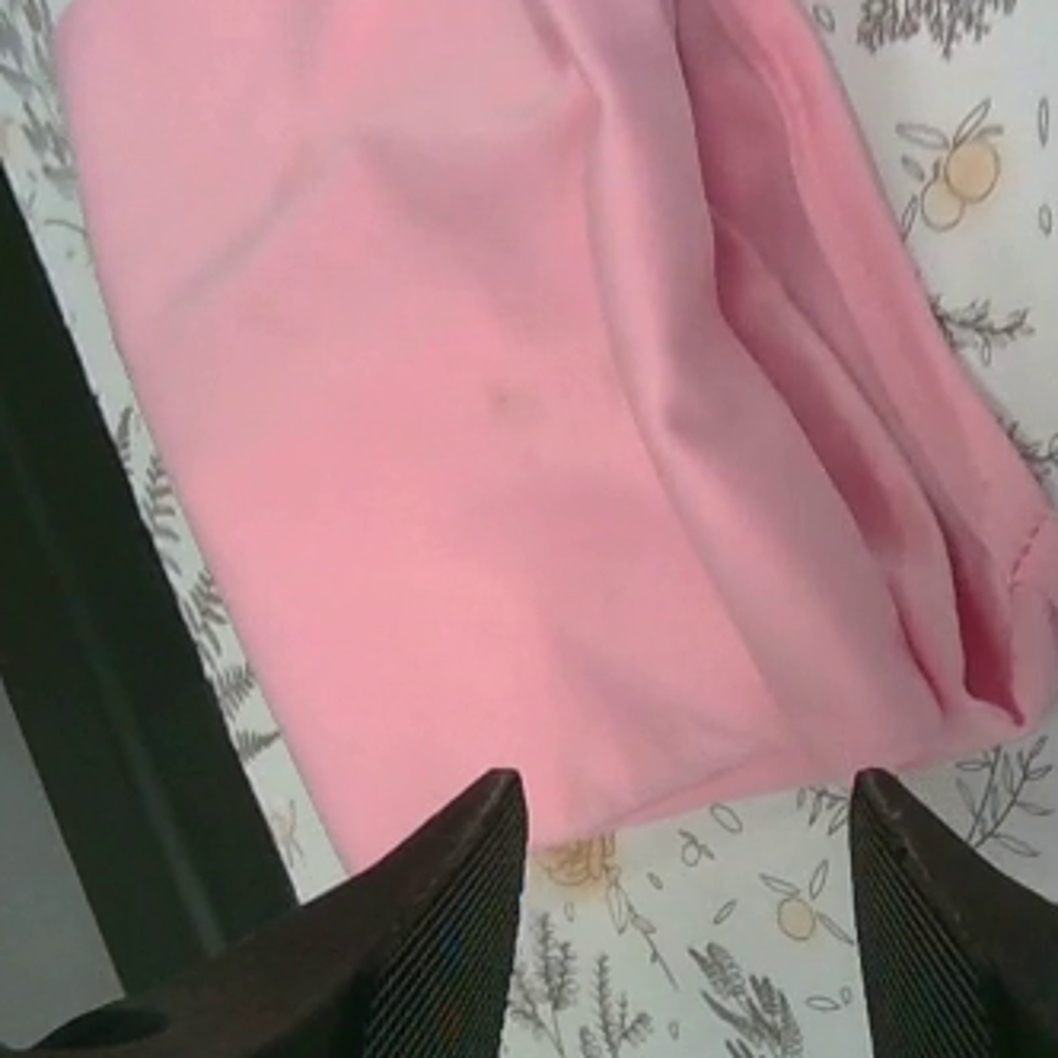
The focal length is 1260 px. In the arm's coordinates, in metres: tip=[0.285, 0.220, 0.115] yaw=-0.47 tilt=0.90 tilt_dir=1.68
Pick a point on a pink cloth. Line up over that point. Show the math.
Pink cloth: pixel (591, 470)
Spot straight below the gripper: (884, 714)
Gap right in the picture ≈ -0.074 m
Gap up in the picture ≈ 0.035 m
Picture right, in the arm's axes = (cos(yaw), sin(yaw)) = (cos(-0.47), sin(-0.47)) = (0.892, -0.453)
Picture up, in the arm's axes = (-sin(yaw), cos(yaw)) = (0.453, 0.892)
Move = gap right * picture right + gap up * picture up = -0.074 * (0.892, -0.453) + 0.035 * (0.453, 0.892) = (-0.050, 0.065) m
Target = tip + move = (0.285, 0.220) + (-0.050, 0.065) = (0.235, 0.285) m
Distance to move = sqrt((-0.050)^2 + 0.065^2) = 0.082 m
Lined up before moving (within 0.02 m)? 0.082 >= 0.02, so no
